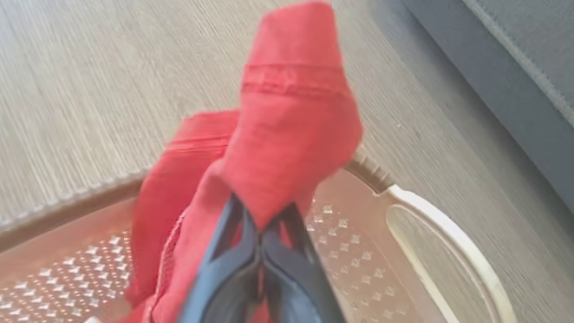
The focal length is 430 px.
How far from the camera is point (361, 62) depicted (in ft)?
1.61

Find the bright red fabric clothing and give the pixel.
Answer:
[295,102]

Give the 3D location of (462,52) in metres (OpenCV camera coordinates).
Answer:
(0.185, -0.115, 0.448)

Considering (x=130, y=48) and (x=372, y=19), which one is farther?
(x=372, y=19)

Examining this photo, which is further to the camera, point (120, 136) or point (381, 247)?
point (120, 136)

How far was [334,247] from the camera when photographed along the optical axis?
0.29 m

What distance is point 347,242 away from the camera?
0.28 metres

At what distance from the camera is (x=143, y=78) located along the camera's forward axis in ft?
1.34

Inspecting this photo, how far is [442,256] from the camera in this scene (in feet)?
1.36

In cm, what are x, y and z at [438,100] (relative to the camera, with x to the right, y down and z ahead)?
(17.5, -7.1, 49.7)

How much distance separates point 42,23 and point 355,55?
33.4cm

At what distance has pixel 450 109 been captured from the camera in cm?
49.6

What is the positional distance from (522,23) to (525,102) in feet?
0.26

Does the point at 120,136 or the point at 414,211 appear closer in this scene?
the point at 414,211

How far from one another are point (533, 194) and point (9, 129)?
52.8 centimetres

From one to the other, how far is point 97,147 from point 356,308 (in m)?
0.25

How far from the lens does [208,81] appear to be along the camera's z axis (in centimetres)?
42.6

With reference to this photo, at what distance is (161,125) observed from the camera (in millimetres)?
392
